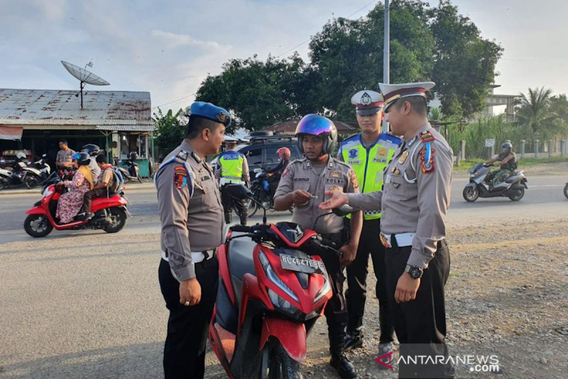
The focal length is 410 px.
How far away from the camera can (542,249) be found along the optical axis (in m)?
6.04

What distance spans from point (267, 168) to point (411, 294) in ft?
27.2

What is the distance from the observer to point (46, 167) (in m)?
16.6

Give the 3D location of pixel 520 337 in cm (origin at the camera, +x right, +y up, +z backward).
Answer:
(193, -121, -334)

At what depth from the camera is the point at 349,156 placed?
3510mm

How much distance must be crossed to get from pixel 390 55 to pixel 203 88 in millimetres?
15705

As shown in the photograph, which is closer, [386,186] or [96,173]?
[386,186]

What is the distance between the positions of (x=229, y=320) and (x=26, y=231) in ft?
20.4

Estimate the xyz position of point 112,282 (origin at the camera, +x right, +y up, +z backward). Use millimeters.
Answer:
(-2015, -1092, -4816)

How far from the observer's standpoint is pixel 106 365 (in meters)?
2.99

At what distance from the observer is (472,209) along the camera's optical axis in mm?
9867

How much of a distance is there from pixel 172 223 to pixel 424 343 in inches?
58.6

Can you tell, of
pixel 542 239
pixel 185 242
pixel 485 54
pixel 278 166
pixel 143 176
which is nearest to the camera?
pixel 185 242

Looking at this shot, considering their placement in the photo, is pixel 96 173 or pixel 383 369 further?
pixel 96 173

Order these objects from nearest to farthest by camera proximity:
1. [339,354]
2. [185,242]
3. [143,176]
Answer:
[185,242]
[339,354]
[143,176]

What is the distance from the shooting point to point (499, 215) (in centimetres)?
904

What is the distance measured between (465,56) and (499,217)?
59.1ft

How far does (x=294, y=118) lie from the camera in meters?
25.4

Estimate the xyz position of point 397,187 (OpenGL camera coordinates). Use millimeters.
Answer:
(654, 10, -2355)

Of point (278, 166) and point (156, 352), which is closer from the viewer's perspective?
point (156, 352)

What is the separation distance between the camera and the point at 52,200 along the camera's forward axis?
722 cm

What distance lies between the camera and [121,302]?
4.22 m

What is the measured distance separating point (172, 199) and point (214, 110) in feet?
1.94
